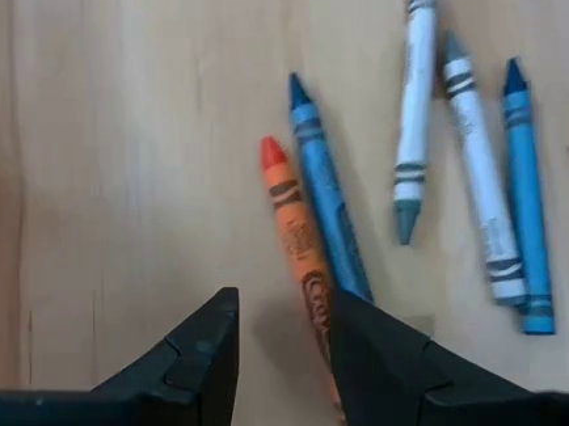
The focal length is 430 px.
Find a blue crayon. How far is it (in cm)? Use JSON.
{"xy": [525, 172], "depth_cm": 13.3}
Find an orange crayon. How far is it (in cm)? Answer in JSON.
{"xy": [294, 216], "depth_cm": 11.8}
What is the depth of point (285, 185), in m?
0.119
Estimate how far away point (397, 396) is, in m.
0.067
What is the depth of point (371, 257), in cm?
12.7
